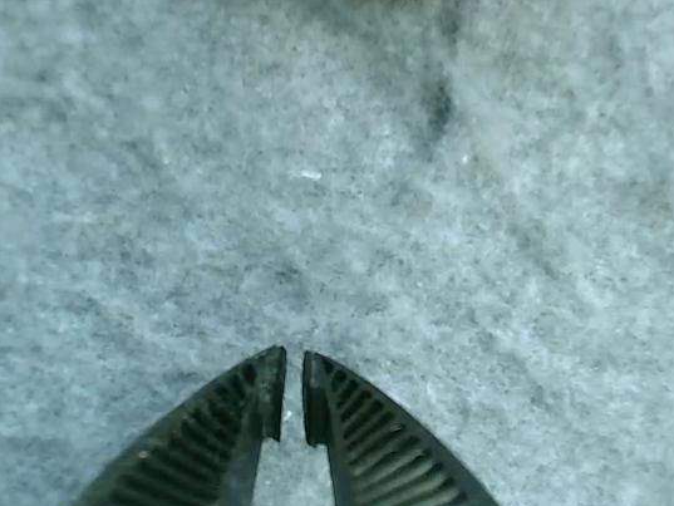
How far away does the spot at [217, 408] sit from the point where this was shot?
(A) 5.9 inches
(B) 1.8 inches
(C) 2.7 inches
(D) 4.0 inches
D
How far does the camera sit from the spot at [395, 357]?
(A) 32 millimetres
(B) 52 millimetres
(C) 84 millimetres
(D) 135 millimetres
D
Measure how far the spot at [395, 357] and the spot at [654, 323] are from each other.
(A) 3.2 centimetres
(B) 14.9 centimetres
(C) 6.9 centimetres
C
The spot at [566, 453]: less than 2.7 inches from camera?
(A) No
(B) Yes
A
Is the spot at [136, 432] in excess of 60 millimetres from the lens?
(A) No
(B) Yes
B
